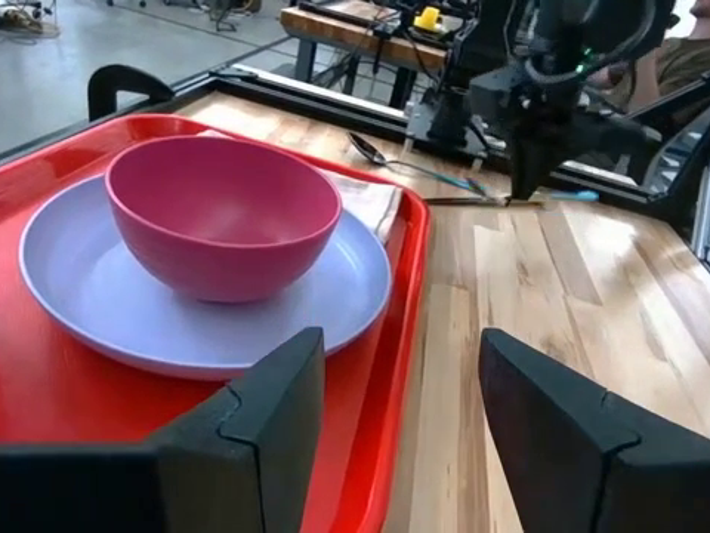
The range from the camera to the point at x=462, y=418 is 0.31 m.
The vector from the point at x=268, y=58 to the point at x=589, y=36 has a length of 4.45 m.
Relative to the camera, the point at x=701, y=422 sits at a depth of 0.36 m.
Measured from the camera, the point at x=98, y=25 is 4.22 m away.
distance from the point at x=197, y=46 to the point at x=701, y=422 is roughly 4.80 m
The point at x=589, y=36 appears at a camera distance of 0.36 m.
Seen from the camera, the point at x=268, y=58 lies at a depth of 4.36 m.
